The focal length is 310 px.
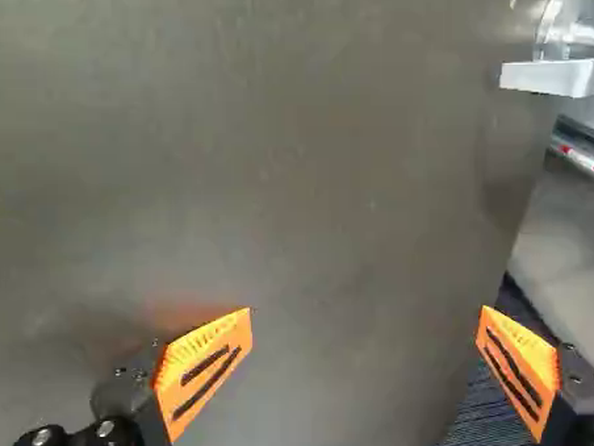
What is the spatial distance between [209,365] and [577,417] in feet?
0.503

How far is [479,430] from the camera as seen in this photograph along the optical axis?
2.640ft

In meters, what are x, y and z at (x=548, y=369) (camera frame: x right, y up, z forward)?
(0.100, -0.059, 0.106)

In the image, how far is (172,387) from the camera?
0.128m

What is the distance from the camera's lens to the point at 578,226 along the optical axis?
88.7 centimetres

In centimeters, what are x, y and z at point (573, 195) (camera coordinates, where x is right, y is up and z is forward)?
(92.3, 9.8, 90.8)

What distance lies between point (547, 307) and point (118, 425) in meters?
1.359

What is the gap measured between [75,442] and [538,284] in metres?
1.413

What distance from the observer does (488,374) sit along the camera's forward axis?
923 millimetres

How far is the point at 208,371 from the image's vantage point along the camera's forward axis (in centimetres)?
15.6

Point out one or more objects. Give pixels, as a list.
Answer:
- dark door (251, 151)

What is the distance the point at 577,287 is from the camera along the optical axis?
89.3cm

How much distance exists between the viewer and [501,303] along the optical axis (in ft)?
3.701

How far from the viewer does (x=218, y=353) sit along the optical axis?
0.160 meters
